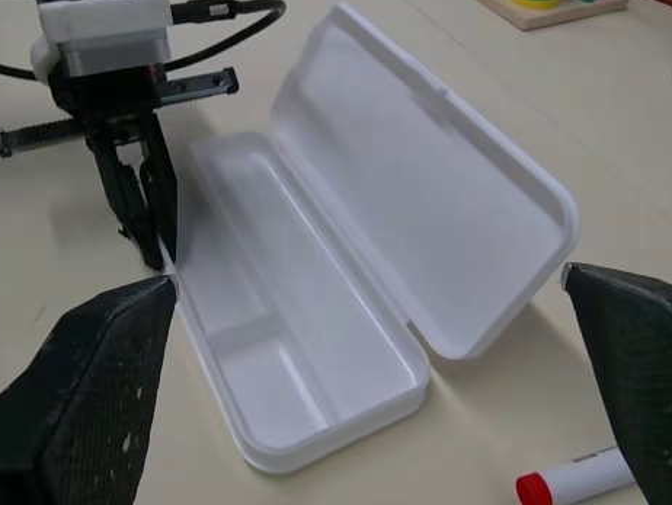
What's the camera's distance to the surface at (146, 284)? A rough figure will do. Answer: Roughly 95 mm.
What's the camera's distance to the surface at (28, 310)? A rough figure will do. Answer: Roughly 276 mm.
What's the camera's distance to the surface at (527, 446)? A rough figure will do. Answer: Roughly 246 mm.
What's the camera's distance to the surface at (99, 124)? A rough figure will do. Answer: Roughly 273 mm.
